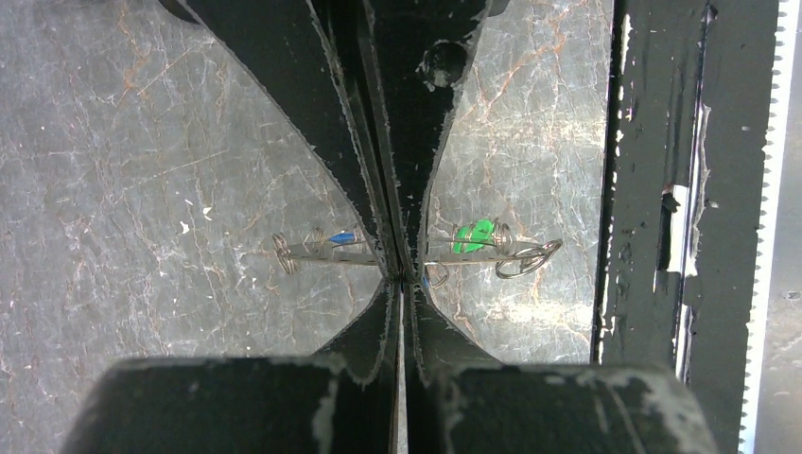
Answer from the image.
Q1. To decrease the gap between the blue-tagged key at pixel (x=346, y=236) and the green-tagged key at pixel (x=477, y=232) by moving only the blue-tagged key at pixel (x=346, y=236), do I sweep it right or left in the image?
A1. right

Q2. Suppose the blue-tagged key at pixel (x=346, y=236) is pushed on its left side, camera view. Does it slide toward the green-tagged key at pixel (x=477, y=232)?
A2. yes

